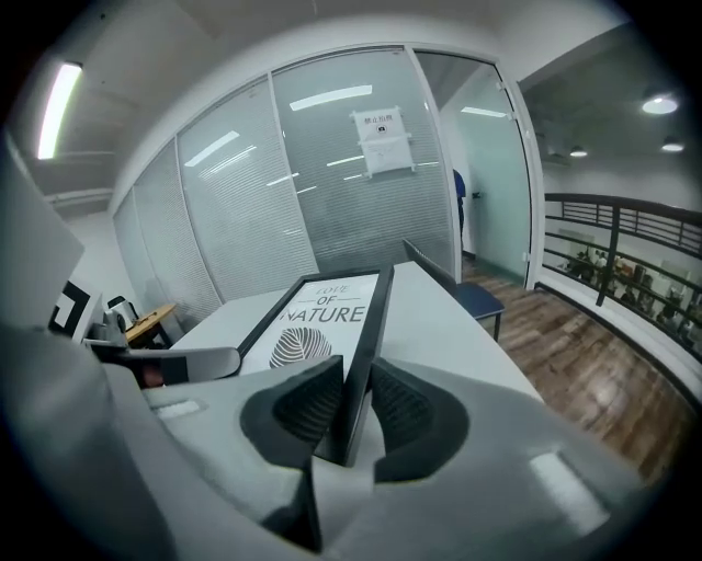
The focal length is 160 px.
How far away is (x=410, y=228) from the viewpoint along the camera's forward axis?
1210 mm

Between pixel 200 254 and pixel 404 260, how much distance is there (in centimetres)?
194.4

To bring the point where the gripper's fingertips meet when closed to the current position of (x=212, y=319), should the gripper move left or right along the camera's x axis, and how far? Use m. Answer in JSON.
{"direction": "left", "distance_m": 0.652}

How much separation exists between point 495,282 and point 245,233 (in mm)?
2826

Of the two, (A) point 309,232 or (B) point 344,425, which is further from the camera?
(A) point 309,232

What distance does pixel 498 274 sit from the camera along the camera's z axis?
1.877m

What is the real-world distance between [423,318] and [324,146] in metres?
1.275

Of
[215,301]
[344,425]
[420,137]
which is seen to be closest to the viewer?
[344,425]

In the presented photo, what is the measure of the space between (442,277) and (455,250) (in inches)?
31.73

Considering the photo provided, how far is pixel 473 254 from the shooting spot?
234.8 centimetres

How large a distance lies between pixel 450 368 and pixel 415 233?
1157mm

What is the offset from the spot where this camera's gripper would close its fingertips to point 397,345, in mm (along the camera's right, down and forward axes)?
(90, 79, 190)

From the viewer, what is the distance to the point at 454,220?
116.4cm

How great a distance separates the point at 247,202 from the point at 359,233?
3.111 feet

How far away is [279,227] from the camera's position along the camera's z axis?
1.219m

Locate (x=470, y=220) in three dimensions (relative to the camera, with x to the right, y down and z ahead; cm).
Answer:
(179.3, -85.5, 219.8)

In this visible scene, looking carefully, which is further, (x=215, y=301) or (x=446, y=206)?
(x=215, y=301)

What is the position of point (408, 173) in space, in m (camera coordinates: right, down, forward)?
(0.397, -0.744, 1.065)

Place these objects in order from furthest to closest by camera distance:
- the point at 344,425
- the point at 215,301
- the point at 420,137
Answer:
1. the point at 215,301
2. the point at 420,137
3. the point at 344,425

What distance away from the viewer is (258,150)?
1008mm

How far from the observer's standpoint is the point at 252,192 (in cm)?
112.3

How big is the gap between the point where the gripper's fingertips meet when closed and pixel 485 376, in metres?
0.234

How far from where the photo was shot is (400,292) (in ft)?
1.584

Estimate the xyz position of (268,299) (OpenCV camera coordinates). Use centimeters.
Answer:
(-37.6, 10.4, 68.2)

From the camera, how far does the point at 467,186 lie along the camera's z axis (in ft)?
6.412

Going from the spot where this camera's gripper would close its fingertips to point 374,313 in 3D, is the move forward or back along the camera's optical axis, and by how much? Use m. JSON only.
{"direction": "forward", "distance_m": 0.036}
